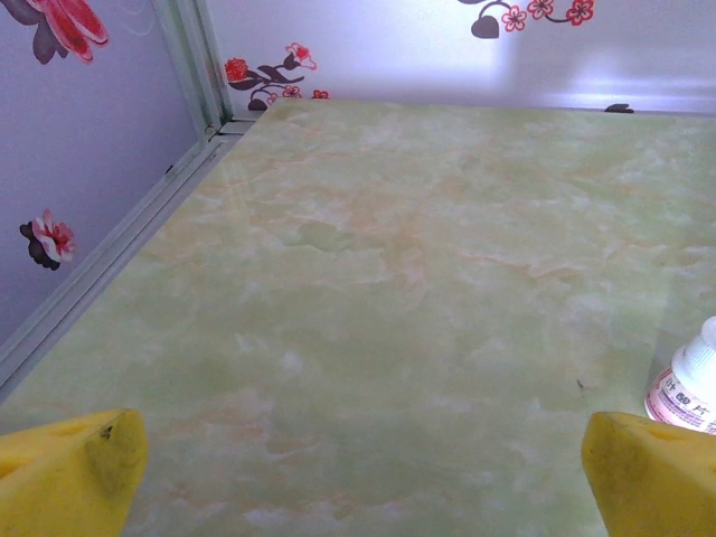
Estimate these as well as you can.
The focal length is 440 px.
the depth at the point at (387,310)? 9.5 in.
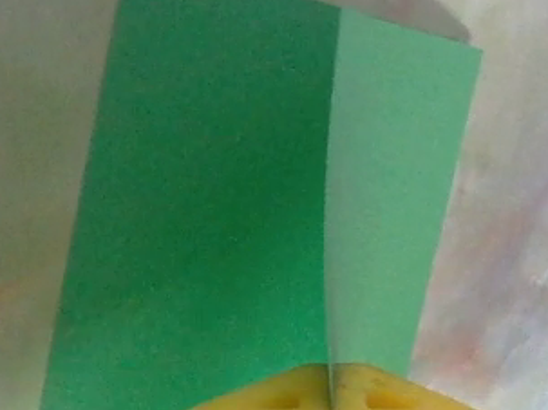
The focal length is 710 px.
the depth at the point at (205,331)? 4.9 in.
